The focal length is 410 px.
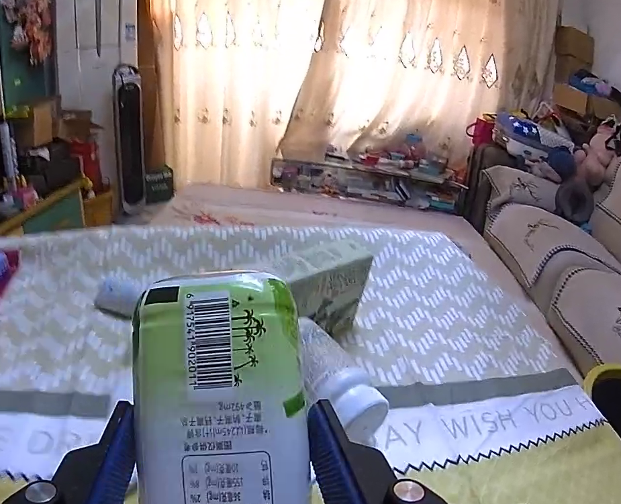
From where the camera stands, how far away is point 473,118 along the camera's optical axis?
2682 mm

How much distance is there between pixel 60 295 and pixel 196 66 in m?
2.609

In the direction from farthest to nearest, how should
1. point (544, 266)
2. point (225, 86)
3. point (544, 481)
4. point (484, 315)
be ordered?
point (225, 86) > point (544, 266) > point (484, 315) > point (544, 481)

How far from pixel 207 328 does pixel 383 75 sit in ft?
9.310

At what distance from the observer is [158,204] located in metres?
2.478

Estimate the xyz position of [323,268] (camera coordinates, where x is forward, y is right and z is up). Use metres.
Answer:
(0.284, 0.009, -0.011)

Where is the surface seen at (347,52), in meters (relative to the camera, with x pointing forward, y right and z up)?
(2.541, 0.304, 1.334)

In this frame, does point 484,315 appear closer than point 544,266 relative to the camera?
Yes

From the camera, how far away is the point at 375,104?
2691 millimetres

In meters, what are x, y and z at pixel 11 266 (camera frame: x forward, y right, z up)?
(0.344, -0.302, -0.005)

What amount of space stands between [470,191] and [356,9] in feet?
4.492

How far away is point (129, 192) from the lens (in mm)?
2267

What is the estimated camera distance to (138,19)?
220.7cm

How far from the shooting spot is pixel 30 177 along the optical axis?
158.1 cm

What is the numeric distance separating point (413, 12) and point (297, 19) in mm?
780

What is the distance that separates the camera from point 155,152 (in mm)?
2622

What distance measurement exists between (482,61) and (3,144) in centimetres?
290.1

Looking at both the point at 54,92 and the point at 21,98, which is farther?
the point at 54,92

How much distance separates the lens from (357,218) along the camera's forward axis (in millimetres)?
2203

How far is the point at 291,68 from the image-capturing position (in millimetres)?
2583

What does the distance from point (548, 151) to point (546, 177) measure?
170 mm

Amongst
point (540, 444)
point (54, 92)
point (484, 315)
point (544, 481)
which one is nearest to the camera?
point (544, 481)

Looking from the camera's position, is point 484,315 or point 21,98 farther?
point 21,98
